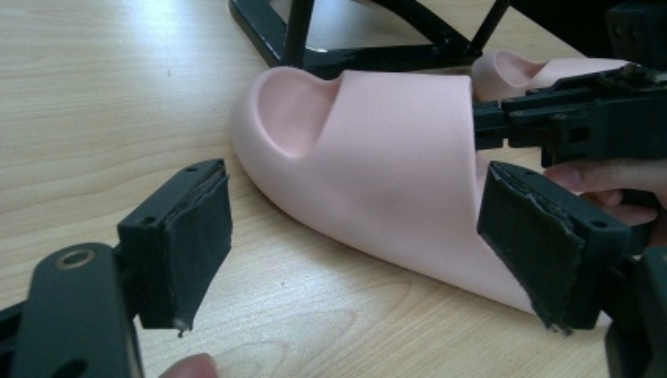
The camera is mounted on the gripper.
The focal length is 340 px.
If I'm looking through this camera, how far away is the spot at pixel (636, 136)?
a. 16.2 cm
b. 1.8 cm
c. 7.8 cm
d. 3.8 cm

a.

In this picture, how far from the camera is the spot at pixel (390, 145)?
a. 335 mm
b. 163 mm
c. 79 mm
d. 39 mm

b.

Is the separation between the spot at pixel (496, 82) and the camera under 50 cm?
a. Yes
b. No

a.

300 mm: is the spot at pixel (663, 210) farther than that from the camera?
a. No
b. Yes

a.

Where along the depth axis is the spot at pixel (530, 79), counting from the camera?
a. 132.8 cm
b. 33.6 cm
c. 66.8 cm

b.

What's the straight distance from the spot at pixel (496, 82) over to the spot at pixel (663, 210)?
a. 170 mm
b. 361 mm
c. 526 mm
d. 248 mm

a.

